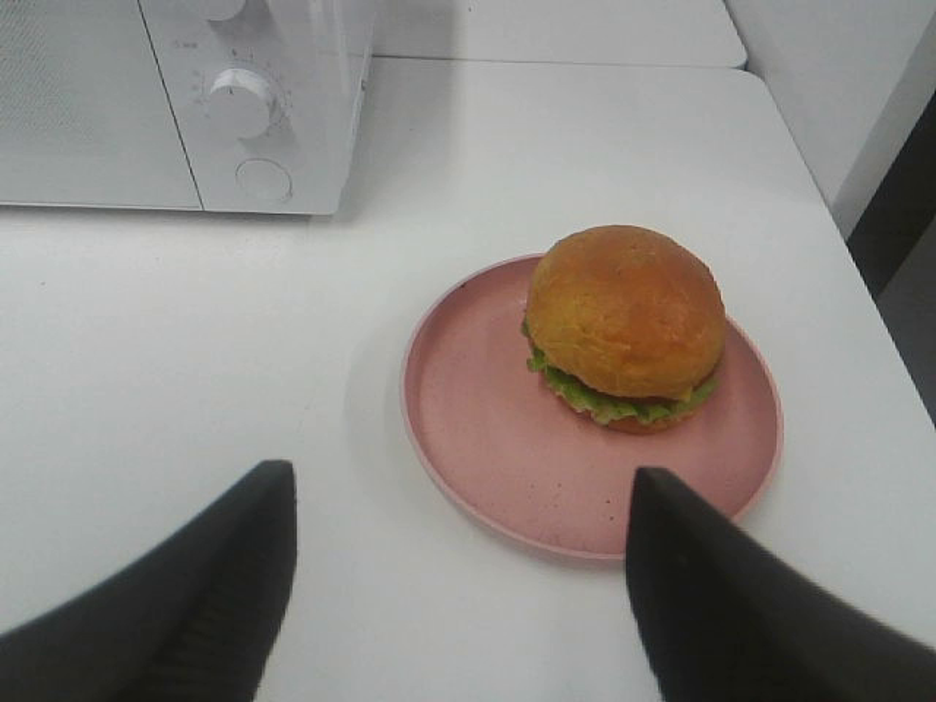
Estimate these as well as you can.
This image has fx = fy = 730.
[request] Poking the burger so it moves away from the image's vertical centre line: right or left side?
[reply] left
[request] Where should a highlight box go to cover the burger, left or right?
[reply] right
